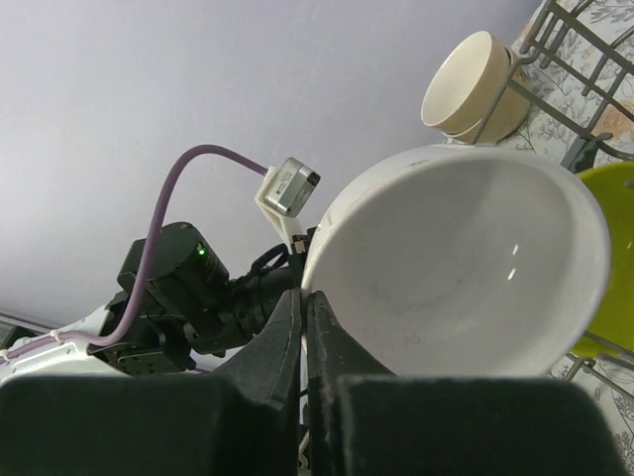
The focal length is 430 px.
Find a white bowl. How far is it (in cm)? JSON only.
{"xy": [457, 267], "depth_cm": 17.9}
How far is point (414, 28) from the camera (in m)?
0.610
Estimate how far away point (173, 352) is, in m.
0.364
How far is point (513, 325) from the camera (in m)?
0.173
